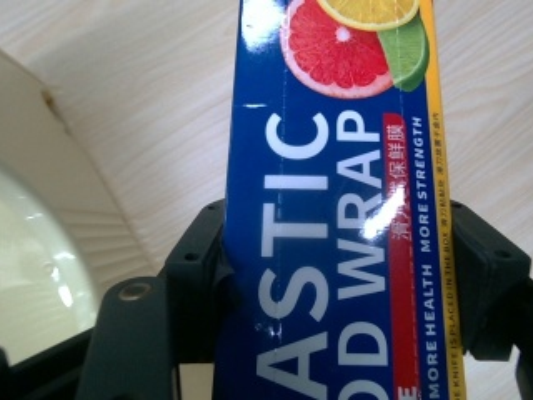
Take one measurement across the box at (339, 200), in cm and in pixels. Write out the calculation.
Physical size ≈ 5.4 cm
Endpoints: (225, 200), (448, 200)
Apparent size = 448 - 225 = 223 px
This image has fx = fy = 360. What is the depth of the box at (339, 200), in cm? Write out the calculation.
Distance = focal length * physical size / apparent size = 360 * 5.4 / 223 = 8.7 cm
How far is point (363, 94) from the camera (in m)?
0.094
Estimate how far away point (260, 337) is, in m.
0.079
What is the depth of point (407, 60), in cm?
9.8
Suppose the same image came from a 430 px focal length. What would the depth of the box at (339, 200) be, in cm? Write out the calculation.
Distance = focal length * physical size / apparent size = 430 * 5.4 / 223 = 10.4 cm
